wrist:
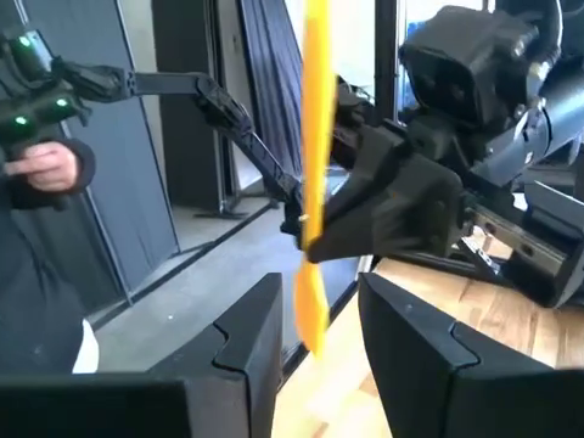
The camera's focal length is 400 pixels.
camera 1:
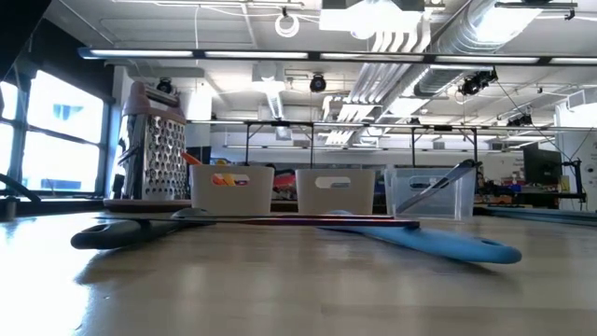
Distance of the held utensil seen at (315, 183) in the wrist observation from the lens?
7.4 in
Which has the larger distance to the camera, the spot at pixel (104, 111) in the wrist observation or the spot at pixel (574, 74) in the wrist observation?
the spot at pixel (104, 111) in the wrist observation
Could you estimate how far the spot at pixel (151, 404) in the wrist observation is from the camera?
1.3 in
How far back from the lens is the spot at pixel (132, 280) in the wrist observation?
90.1 in
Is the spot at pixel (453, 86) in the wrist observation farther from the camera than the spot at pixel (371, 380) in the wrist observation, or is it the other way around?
the spot at pixel (371, 380) in the wrist observation
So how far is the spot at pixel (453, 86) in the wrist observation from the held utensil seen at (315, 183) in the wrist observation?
3.4 in
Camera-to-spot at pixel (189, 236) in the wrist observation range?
114.9 in
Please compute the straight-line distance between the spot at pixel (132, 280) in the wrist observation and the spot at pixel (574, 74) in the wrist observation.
93.2 in
